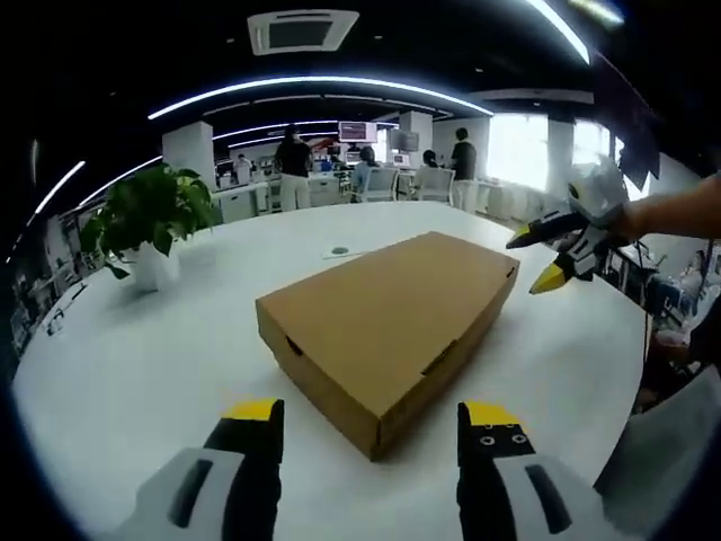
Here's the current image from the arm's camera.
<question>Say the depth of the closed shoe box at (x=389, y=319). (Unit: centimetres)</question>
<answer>17.9 centimetres</answer>
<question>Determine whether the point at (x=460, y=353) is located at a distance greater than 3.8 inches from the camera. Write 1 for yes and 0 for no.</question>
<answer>1</answer>
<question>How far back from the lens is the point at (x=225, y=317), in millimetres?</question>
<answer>324 millimetres</answer>
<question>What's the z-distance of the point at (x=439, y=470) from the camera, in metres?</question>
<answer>0.150 metres</answer>
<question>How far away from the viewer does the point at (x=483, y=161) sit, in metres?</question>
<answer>4.123 metres</answer>
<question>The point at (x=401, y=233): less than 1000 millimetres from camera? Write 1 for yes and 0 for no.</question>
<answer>1</answer>
